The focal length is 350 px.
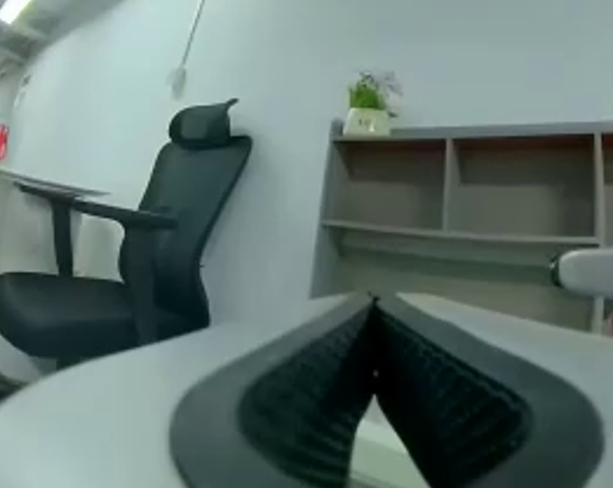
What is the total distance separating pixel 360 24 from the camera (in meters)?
1.012

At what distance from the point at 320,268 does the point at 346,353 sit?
31.95 inches

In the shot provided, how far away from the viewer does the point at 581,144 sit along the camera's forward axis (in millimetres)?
597

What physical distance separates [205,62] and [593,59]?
5.065 ft

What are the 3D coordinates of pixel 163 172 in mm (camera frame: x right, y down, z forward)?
(-553, -249, 1335)

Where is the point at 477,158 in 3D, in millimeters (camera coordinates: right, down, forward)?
(423, -196, 791)

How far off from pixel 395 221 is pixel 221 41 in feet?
3.884

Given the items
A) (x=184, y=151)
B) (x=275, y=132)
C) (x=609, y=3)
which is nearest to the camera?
(x=609, y=3)

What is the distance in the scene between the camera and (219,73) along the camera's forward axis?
1.418 meters

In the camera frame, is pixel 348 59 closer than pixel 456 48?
No

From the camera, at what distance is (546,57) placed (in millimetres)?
678

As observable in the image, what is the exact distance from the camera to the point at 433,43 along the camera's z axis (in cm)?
86.0

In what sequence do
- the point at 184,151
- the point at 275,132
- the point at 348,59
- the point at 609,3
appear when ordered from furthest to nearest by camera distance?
the point at 184,151 → the point at 275,132 → the point at 348,59 → the point at 609,3

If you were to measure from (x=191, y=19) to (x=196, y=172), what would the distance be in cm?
102.5

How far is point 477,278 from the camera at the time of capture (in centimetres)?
79.5

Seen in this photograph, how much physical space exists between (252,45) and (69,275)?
1.123 m

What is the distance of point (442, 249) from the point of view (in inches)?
33.18

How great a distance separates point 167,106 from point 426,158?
1325 mm

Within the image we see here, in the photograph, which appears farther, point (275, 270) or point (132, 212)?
point (275, 270)

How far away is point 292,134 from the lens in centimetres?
115.2

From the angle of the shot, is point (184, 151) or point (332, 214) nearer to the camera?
point (332, 214)

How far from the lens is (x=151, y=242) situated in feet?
2.789

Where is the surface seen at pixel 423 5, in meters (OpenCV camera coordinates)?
(0.352, -0.726, 0.876)
